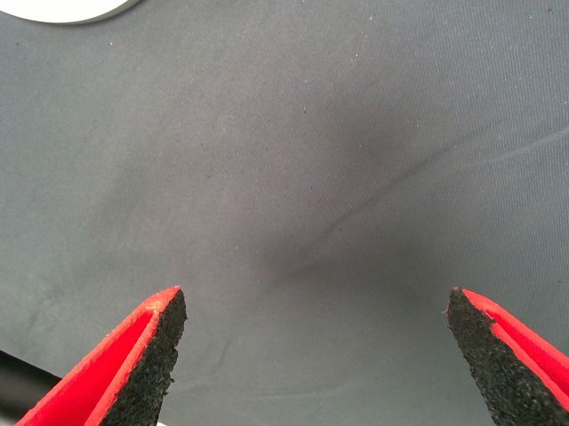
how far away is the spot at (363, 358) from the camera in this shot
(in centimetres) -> 21.5 cm.
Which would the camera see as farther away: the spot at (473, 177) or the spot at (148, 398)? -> The spot at (473, 177).
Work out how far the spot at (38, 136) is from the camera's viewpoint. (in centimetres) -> 17.0 cm.
